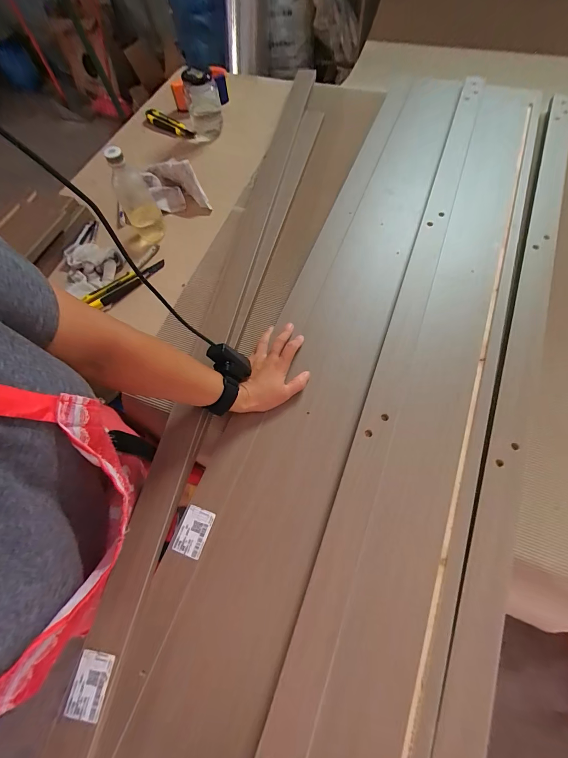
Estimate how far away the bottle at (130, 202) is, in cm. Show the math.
Edge pixels: (107, 145), (158, 243)
Real size parallel to the image plane ~ 21.3 cm
Size in pixels = sqrt((158 - 107)**2 + (243 - 145)**2) = 110 px
Focal length ~ 310 px
Depth = focal length * real size / size in pixels = 310 * 21.3 / 110 = 60.0 cm
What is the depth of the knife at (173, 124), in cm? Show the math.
Edge pixels: (145, 114), (195, 137)
Real size parallel to the image plane ~ 14.3 cm
Size in pixels = sqrt((195 - 145)**2 + (137 - 114)**2) = 55 px
Depth = focal length * real size / size in pixels = 310 * 14.3 / 55 = 80.6 cm
